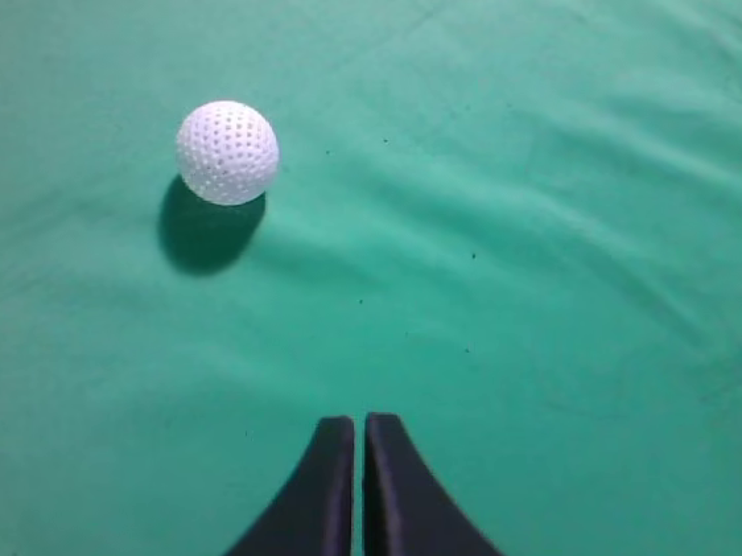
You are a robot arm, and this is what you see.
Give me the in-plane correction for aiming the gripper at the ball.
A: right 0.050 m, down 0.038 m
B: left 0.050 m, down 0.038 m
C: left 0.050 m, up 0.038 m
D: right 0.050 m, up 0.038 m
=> C
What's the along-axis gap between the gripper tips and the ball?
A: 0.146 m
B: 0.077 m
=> A
